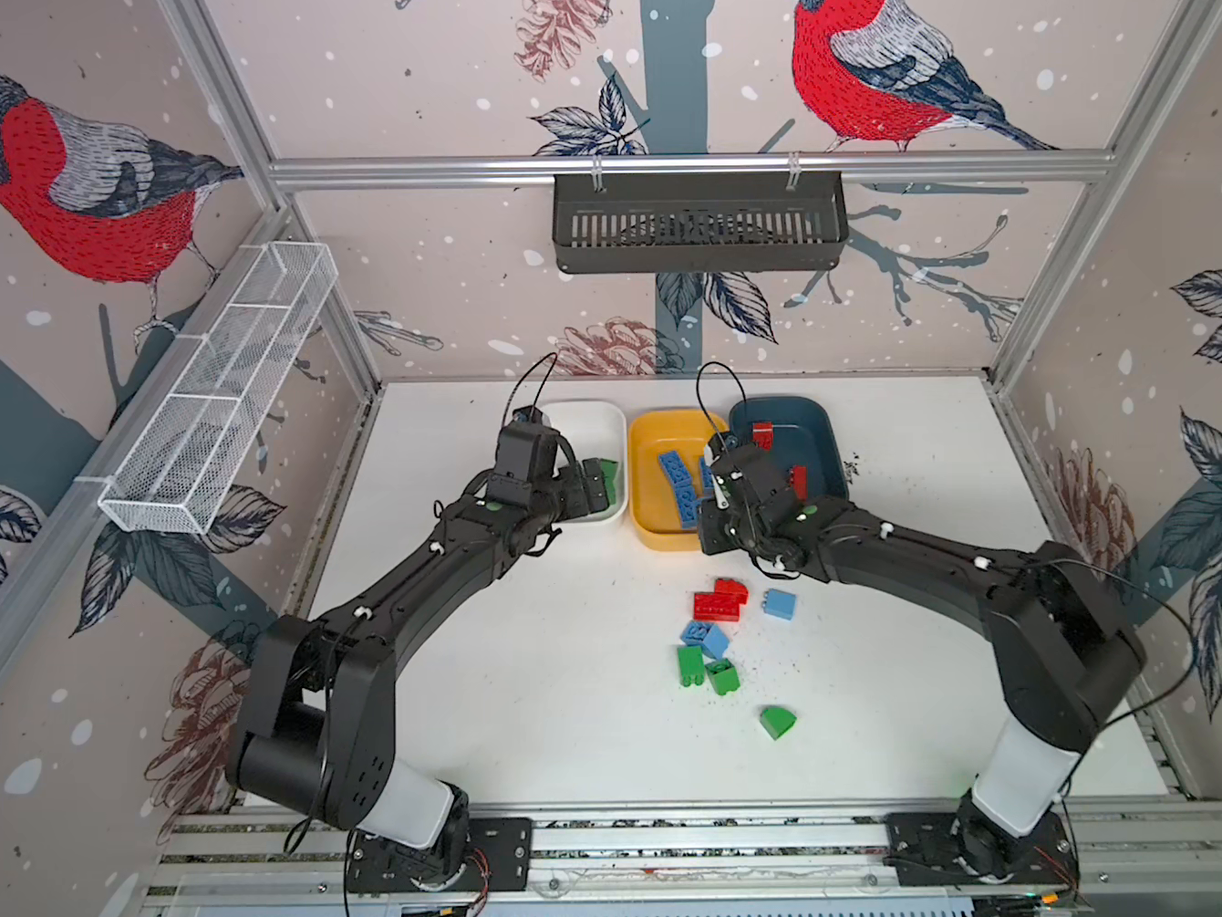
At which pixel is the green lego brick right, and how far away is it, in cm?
(778, 721), 82.1 cm
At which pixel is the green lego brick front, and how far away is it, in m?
(691, 661), 0.869 m
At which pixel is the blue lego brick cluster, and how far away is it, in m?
(709, 636), 0.876 m
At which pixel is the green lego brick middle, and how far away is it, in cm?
(723, 678), 85.8 cm
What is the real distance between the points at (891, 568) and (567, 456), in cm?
34.9
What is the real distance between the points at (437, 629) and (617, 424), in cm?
59.5
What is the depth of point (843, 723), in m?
0.847
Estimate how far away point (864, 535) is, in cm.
61.3
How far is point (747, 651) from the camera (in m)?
0.905
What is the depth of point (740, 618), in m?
0.926
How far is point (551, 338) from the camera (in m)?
1.220
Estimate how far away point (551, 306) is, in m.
1.171
